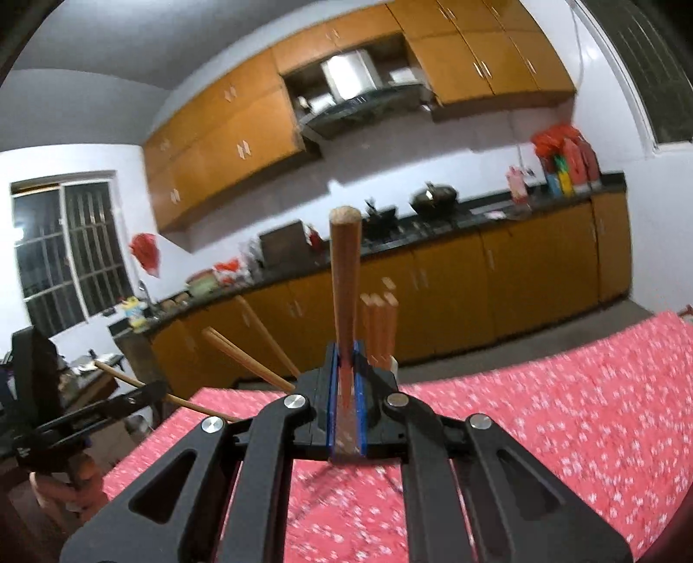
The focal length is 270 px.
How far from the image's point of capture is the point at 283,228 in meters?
2.039

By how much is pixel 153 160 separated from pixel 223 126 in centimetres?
91.9

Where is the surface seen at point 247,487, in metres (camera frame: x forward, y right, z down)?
(0.045, -0.022, 0.047)

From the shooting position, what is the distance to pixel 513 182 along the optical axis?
147.3cm

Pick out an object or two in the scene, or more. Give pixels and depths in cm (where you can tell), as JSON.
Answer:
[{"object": "upright chopsticks", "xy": [381, 329], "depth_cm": 20.4}, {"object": "thin wooden chopstick", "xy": [190, 405]}]

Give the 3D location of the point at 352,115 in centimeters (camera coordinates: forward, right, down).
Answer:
(144.3, 4.1, -103.4)

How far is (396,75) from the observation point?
5.052 feet

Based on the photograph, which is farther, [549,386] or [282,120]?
[282,120]

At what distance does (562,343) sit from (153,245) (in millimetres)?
3061

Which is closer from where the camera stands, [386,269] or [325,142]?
[386,269]

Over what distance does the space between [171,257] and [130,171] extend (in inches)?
38.01

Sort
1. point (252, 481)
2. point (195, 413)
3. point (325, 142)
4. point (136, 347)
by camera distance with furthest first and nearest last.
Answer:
point (325, 142) > point (136, 347) > point (195, 413) > point (252, 481)

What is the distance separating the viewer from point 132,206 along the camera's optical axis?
175.6 cm

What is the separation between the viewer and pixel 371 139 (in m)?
1.738

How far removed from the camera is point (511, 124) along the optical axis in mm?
1431

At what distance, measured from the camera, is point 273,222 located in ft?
6.853

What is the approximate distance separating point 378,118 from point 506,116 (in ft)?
3.214

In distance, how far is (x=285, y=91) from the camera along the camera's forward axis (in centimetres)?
142.1
